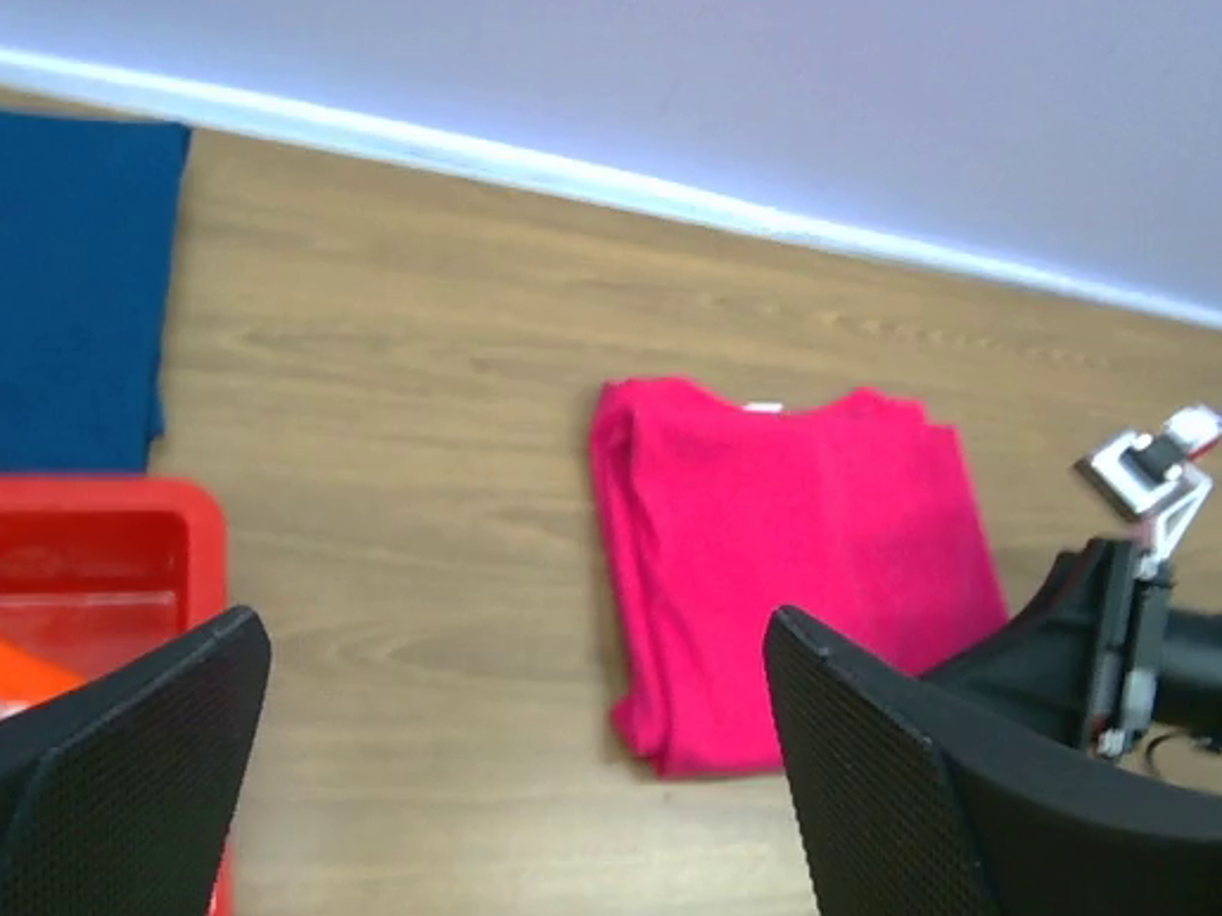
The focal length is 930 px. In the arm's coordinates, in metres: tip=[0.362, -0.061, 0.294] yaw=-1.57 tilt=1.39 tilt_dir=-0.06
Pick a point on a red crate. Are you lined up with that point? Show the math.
Red crate: at (86, 570)
Going straight down, the gripper lands at: (330, 871)
Gap right in the picture ≈ -0.114 m
Gap up in the picture ≈ 0.106 m
Picture right, in the arm's axes = (cos(yaw), sin(yaw)) = (cos(-1.57), sin(-1.57)) = (0.001, -1.000)
Picture up, in the arm's axes = (-sin(yaw), cos(yaw)) = (1.000, 0.001)
Move = gap right × picture right + gap up × picture up = -0.114 × (0.001, -1.000) + 0.106 × (1.000, 0.001) = (0.106, 0.114) m
Target = tip + move = (0.362, -0.061) + (0.106, 0.114) = (0.468, 0.053) m
Length of the move = √(0.106² + 0.114²) = 0.156 m
Lined up (within 0.02 m)? 0.156 ≥ 0.02, so no
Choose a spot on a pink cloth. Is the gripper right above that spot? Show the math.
Pink cloth: at (836, 511)
Going straight down, the gripper lands at: (330, 871)
Gap right in the picture ≈ 0.260 m
Gap up in the picture ≈ 0.203 m
Picture right, in the arm's axes = (cos(yaw), sin(yaw)) = (cos(-1.57), sin(-1.57)) = (0.001, -1.000)
Picture up, in the arm's axes = (-sin(yaw), cos(yaw)) = (1.000, 0.001)
Move = gap right × picture right + gap up × picture up = 0.260 × (0.001, -1.000) + 0.203 × (1.000, 0.001) = (0.203, -0.260) m
Target = tip + move = (0.362, -0.061) + (0.203, -0.260) = (0.565, -0.321) m
Length of the move = √(0.203² + (-0.260)²) = 0.330 m
Lined up (within 0.02 m)? 0.330 ≥ 0.02, so no
